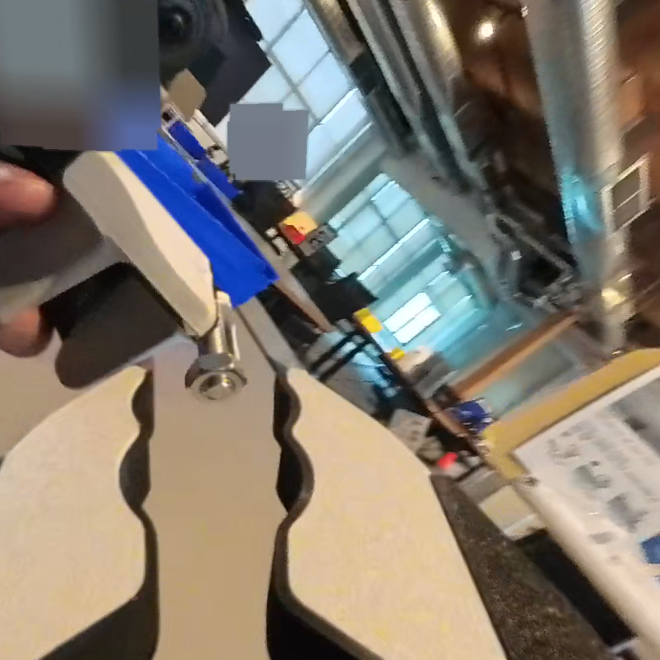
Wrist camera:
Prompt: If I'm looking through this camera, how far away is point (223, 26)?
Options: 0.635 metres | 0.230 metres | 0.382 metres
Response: 0.230 metres

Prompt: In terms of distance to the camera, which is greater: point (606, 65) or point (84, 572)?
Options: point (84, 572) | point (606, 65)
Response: point (606, 65)

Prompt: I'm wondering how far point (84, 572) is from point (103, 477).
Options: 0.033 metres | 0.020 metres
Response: 0.020 metres

